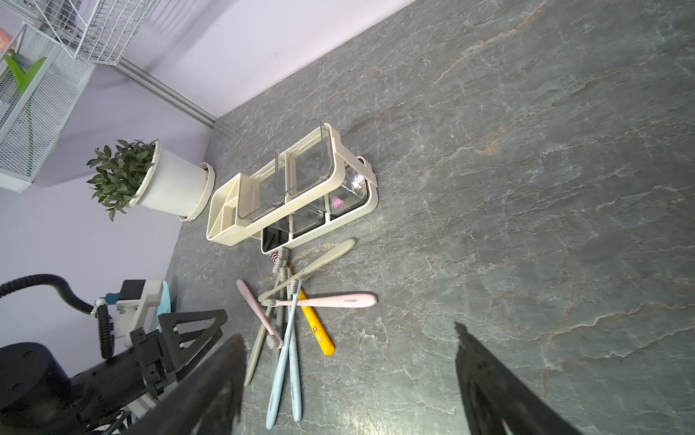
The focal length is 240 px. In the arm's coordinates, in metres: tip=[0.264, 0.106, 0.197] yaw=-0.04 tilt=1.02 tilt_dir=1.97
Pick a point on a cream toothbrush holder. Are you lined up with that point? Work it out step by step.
Cream toothbrush holder: pixel (289, 191)
Going straight down, the gripper lands at: (458, 338)
Error right in the image ≈ -0.143 m
Error up in the image ≈ 0.142 m
Image right, in the arm's axes = (cos(yaw), sin(yaw)) = (cos(-0.04), sin(-0.04)) = (0.999, -0.040)
Image up, in the arm's axes = (-sin(yaw), cos(yaw)) = (0.040, 0.999)
Move = error right × image right + error up × image up = -0.143 × (0.999, -0.040) + 0.142 × (0.040, 0.999) = (-0.137, 0.148) m
Goal = tip + move = (0.264, 0.106) + (-0.137, 0.148) = (0.127, 0.254) m
Length of the move = √((-0.137)² + 0.148²) = 0.202 m
Lined up (within 0.02 m)? 0.202 ≥ 0.02, so no
